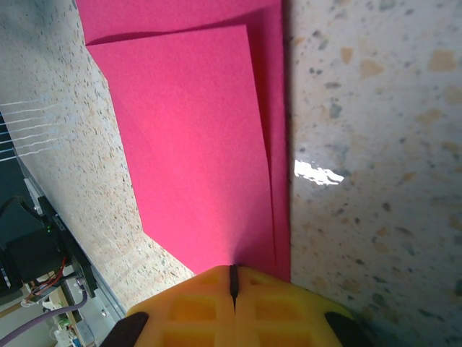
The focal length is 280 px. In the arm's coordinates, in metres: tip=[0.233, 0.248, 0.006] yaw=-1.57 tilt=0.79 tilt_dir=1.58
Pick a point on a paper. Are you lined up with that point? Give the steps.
Paper: pixel (112, 22)
Where the gripper would land if it went straight down: (240, 278)
Error right in the image ≈ -0.054 m
Error up in the image ≈ 0.078 m
Image right, in the arm's axes = (cos(yaw), sin(yaw)) = (cos(-1.57), sin(-1.57)) = (0.001, -1.000)
Image up, in the arm's axes = (-sin(yaw), cos(yaw)) = (1.000, 0.001)
Move = error right · image right + error up · image up = -0.054 · (0.001, -1.000) + 0.078 · (1.000, 0.001) = (0.078, 0.054) m
Goal = tip + move = (0.233, 0.248) + (0.078, 0.054) = (0.311, 0.302) m
Distance to move = √(0.078² + 0.054²) = 0.095 m
Lined up (within 0.02 m)? 0.095 ≥ 0.02, so no
